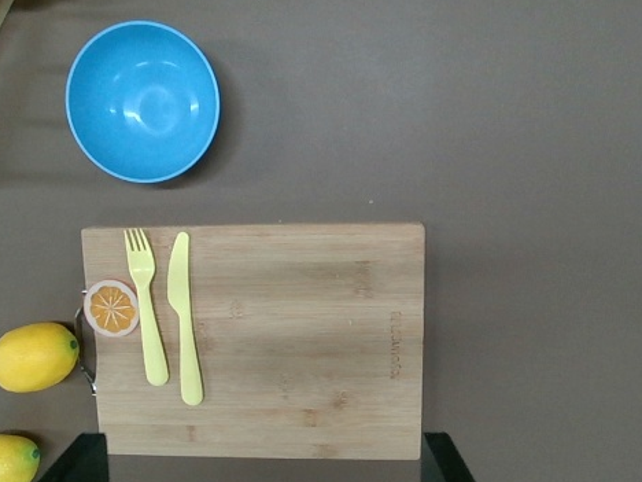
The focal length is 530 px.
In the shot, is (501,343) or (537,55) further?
(501,343)

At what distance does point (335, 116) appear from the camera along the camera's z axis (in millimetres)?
501

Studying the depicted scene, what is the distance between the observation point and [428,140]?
1.646 feet

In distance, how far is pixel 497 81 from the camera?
19.38 inches

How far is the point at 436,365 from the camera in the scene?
533 millimetres

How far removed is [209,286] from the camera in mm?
513

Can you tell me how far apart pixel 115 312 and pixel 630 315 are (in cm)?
50.0

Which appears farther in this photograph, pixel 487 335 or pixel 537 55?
pixel 487 335

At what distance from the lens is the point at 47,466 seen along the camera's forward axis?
56.5 centimetres

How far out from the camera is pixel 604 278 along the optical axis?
0.516 meters

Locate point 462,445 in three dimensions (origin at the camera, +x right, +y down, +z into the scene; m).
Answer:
(0.145, 0.209, 0.545)

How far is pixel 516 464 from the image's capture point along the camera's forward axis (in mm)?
546

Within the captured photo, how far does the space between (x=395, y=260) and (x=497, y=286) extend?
105 millimetres

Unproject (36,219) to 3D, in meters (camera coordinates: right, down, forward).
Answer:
(-0.288, -0.022, 0.524)

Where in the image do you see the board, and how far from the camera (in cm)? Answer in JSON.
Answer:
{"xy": [295, 341], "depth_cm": 51.9}

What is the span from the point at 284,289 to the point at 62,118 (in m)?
0.274

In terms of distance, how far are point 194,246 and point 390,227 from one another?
0.187m
